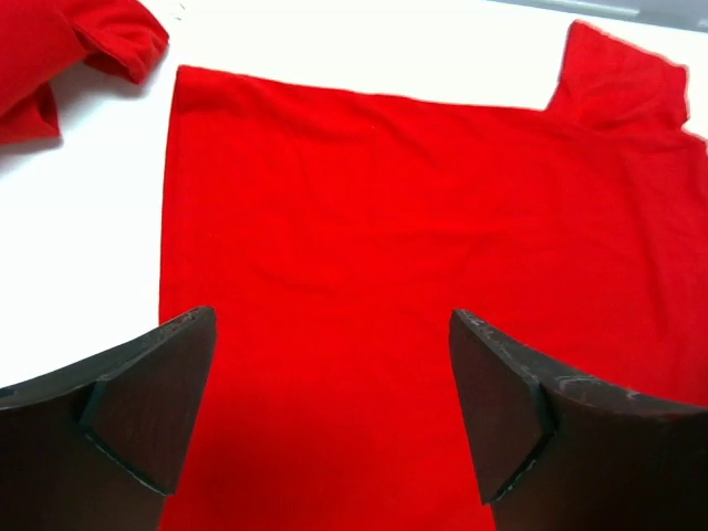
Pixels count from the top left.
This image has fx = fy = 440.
Query: what is distance of the bunched t-shirt near 66,56 to the camera
Result: Approximately 293 millimetres.
Query: I'm aiming for the spread t-shirt near 420,221: left or right from here?
Result: Right.
Query: Lateral offset, tool tip to the bunched t-shirt near 66,56?
Result: Left by 186 millimetres.
Query: Measured only along the gripper's pointing direction, how far away from the fingertips is the spread t-shirt near 420,221?
Result: Approximately 194 millimetres.
